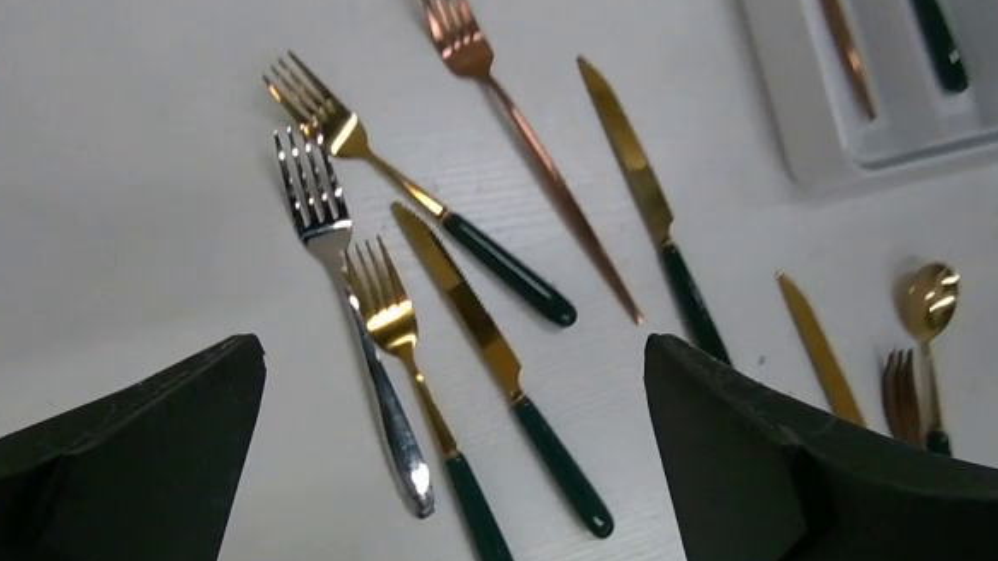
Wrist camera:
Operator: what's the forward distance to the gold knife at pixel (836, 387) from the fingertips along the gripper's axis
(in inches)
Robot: 4.3 inches
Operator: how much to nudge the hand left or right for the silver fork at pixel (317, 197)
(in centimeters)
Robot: 7.0 centimeters to the left
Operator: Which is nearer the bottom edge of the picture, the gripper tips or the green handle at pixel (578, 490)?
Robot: the green handle at pixel (578, 490)
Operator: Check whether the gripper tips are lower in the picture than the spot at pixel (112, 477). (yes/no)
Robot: no
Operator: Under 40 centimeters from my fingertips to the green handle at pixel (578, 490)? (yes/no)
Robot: yes
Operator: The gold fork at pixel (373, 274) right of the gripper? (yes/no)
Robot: no
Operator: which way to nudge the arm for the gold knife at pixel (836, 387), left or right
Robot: right
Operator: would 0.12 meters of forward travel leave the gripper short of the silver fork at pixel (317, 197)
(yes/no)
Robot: yes
